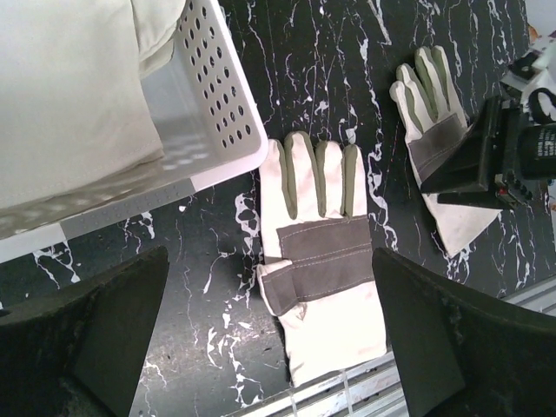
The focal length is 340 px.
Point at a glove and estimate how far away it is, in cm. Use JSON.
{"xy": [315, 278], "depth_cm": 34.3}
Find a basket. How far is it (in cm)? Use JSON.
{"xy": [205, 116], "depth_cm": 30.7}
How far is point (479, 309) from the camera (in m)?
0.079
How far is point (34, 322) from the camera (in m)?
0.067
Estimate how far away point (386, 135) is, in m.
0.417
